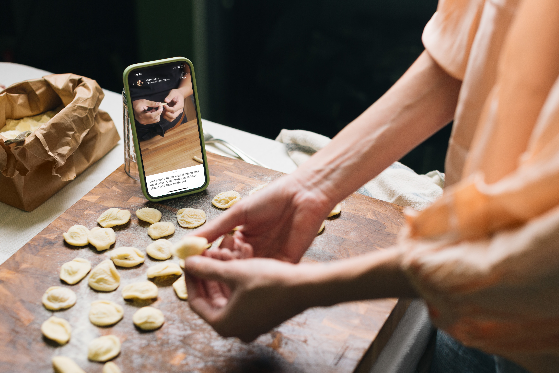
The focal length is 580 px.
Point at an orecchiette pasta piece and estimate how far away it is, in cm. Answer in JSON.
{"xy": [140, 291], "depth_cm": 51.6}
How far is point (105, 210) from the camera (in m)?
0.601
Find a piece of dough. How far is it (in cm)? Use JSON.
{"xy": [189, 246], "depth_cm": 48.9}
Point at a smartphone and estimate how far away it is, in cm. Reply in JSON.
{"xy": [166, 127], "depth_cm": 61.4}
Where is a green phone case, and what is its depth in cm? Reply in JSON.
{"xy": [136, 135], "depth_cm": 59.9}
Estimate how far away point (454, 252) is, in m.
0.363
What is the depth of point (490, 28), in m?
0.420
